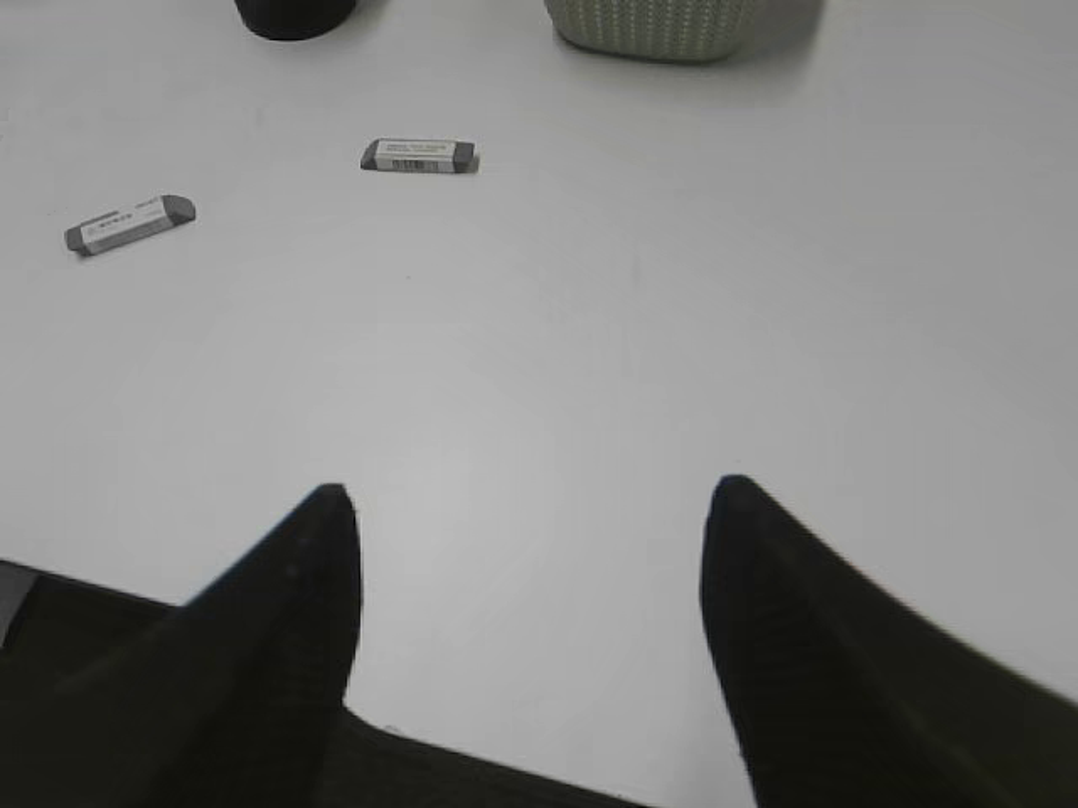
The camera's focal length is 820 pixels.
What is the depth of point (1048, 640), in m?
0.317
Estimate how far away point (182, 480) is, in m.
0.373
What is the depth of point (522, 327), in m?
0.404
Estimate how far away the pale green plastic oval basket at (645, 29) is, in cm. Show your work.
Physical span ≈ 11.1 cm
Opposite edges: (558, 31), (748, 31)
Span in pixels = 748 - 558 = 190 px
Distance = focal length * physical span / span in pixels = 820 * 11.1 / 190 = 47.9 cm
